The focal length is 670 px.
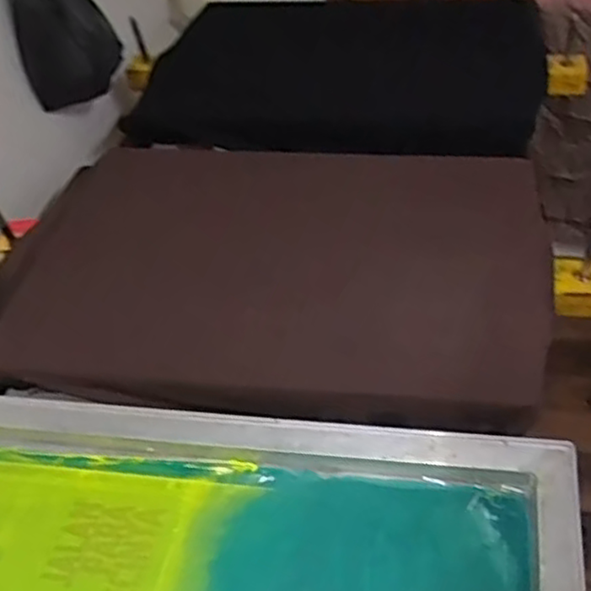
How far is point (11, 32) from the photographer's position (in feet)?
3.476

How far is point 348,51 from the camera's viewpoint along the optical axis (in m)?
1.254

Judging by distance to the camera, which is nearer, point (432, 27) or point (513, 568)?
point (513, 568)

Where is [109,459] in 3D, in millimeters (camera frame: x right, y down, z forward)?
(-175, 157, 660)

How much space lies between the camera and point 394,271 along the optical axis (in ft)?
2.926

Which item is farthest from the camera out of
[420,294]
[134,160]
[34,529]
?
[134,160]

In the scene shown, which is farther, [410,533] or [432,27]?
[432,27]

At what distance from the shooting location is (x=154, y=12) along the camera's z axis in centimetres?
151.6

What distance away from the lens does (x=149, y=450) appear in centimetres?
65.5

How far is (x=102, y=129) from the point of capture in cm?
120.6

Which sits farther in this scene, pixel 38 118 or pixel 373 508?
pixel 38 118

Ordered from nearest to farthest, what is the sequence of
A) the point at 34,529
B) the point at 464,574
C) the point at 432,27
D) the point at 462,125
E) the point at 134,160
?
the point at 464,574, the point at 34,529, the point at 134,160, the point at 432,27, the point at 462,125

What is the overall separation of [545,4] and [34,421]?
1243 millimetres

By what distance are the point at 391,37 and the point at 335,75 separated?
5.73 inches

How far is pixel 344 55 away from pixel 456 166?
0.451 m

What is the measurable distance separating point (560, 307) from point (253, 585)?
477 millimetres

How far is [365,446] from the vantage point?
603mm

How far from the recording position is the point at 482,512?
56.9cm

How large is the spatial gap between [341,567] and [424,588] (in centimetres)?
7.1

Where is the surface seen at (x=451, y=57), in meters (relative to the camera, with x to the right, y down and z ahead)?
(0.267, -0.401, 1.145)

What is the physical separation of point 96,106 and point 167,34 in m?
0.443

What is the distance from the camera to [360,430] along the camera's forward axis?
2.023 ft

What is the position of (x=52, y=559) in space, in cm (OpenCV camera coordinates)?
(-21.0, 23.2, 60.5)
